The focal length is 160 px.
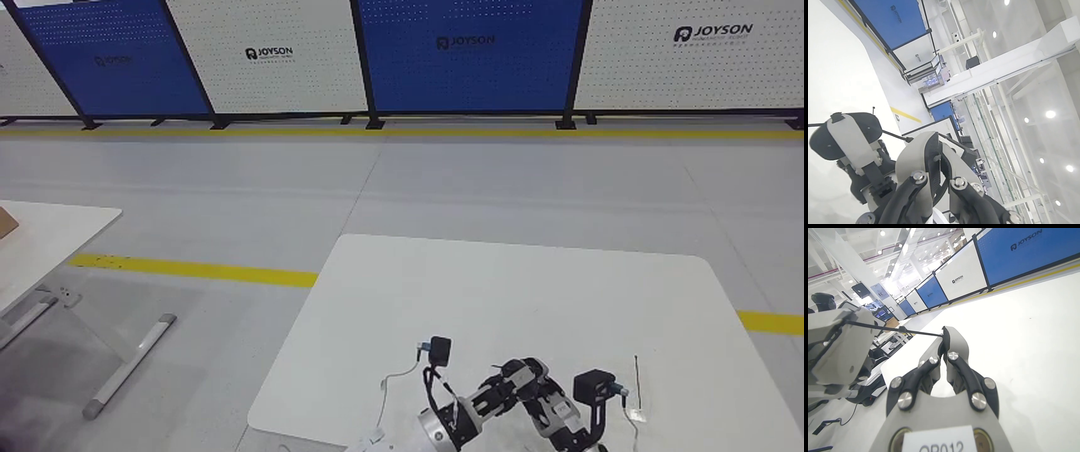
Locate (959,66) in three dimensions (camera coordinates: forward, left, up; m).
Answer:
(5.044, -0.477, 1.354)

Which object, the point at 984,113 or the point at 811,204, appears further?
the point at 984,113

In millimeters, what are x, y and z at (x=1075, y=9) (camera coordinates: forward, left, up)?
(2579, -1957, 1498)

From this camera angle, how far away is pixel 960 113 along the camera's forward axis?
5006mm

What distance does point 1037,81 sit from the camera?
380.4 centimetres

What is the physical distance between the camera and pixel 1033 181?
435.1cm

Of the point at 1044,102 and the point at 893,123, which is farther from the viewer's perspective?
the point at 1044,102

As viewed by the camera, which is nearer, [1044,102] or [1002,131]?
[1044,102]

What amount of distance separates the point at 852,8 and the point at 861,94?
223.9cm

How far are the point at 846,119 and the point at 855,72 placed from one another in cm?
40.0

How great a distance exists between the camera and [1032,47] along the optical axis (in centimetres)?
327.7

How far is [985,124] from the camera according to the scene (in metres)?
4.91

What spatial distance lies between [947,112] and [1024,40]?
2.49 metres

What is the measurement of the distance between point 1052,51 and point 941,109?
113.12 inches

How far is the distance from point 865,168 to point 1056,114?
416.8 cm

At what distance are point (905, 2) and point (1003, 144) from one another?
424.4cm

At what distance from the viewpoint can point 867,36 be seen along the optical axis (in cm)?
227.4

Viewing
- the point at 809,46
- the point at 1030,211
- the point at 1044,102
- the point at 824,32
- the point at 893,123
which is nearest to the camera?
the point at 809,46

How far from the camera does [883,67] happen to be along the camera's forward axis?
245.3 centimetres

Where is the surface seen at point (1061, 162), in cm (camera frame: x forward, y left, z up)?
(348.1, -280.3, -119.5)

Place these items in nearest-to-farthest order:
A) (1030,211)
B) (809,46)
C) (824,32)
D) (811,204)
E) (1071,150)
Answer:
(811,204), (809,46), (824,32), (1071,150), (1030,211)

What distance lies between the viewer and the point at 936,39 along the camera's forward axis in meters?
4.81

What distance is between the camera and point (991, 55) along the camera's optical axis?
5061mm
